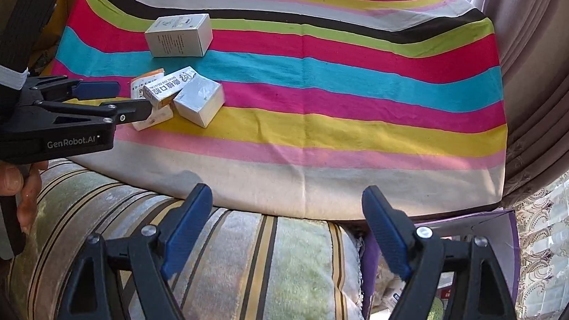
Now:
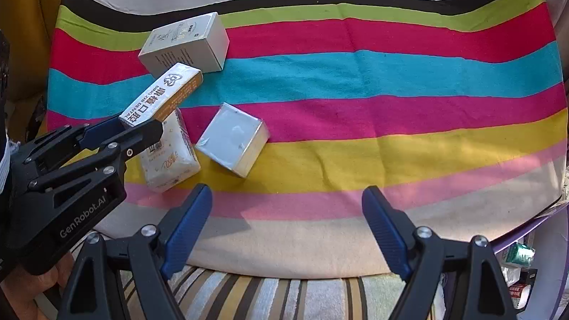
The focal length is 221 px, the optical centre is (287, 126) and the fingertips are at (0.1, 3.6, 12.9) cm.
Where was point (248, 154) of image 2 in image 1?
[207, 108]
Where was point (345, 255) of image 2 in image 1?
[265, 190]
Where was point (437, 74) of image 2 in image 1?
[367, 82]
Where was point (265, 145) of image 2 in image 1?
[221, 107]
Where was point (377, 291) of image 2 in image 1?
[287, 225]
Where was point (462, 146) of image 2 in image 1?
[379, 133]
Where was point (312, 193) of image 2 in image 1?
[247, 142]
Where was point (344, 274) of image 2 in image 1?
[263, 208]
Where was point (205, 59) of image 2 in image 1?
[193, 45]
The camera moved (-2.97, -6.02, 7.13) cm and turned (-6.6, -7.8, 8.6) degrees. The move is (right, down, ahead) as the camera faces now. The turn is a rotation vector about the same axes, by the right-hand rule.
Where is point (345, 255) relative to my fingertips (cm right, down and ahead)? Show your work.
In image 1: (265, 190)
Lens distortion: too large to triangulate
Depth by eye ≈ 14.5 cm
Right of the camera ≈ 4.4 cm
Down from the camera ≈ 10.0 cm
From the fingertips = (right, down, depth) - fingertips = (4.4, 10.0, 14.5) - (0.1, 3.6, 12.9) = (4.3, 6.4, 1.6) cm
Between the fingers? no
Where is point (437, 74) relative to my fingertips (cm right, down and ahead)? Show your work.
In image 1: (367, 82)
Lens distortion: too large to triangulate
Depth by eye ≈ 21.4 cm
Right of the camera ≈ 17.8 cm
Down from the camera ≈ -6.1 cm
From the fingertips = (right, down, depth) - fingertips = (17.8, -6.1, 21.4) - (0.1, 3.6, 12.9) = (17.7, -9.7, 8.5) cm
Between the fingers? no
